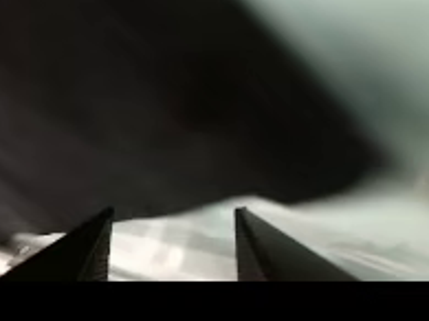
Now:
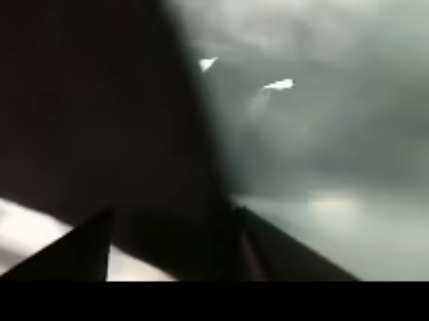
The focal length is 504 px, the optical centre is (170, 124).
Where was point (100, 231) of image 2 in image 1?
on the gripper
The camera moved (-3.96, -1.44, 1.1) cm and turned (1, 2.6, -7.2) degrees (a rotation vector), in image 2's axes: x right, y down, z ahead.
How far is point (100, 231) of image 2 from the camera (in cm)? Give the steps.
Match in image 1: it moves with the camera, so can't triangulate
Depth by eye ~ 16.8 cm
